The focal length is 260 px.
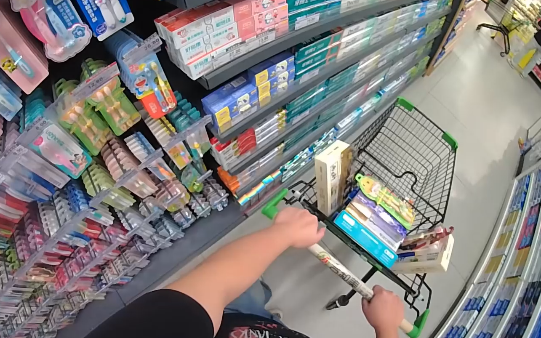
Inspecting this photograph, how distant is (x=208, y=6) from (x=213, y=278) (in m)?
0.523

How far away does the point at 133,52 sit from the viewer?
1.277ft

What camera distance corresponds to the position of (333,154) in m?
0.710

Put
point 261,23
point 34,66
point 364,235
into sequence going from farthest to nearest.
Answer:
1. point 364,235
2. point 261,23
3. point 34,66

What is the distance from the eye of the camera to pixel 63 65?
0.383 meters

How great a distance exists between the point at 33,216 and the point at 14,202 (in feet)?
0.310

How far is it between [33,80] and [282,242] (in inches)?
22.96

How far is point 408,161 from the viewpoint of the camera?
116.5cm

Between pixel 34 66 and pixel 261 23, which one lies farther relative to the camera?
pixel 261 23

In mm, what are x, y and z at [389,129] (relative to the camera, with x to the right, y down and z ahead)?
(580, -199, 1161)

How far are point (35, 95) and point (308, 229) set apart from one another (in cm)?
71.0

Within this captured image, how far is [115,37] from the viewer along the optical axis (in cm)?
45.0

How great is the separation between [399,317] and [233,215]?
3.394 ft

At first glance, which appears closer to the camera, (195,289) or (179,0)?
(195,289)

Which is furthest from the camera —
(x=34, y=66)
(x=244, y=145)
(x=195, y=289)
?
(x=244, y=145)

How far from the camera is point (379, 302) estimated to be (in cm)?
48.7

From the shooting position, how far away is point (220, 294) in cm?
30.1

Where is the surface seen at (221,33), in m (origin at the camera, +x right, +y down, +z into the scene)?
(-0.103, -0.305, 0.517)

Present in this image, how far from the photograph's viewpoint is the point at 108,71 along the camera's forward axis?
377mm

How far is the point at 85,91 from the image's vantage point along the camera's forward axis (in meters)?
0.366

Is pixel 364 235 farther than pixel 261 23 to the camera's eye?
Yes

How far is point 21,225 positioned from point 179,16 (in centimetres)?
82.8

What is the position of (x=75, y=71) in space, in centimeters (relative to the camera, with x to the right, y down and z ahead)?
(-43.1, -23.4, 43.2)
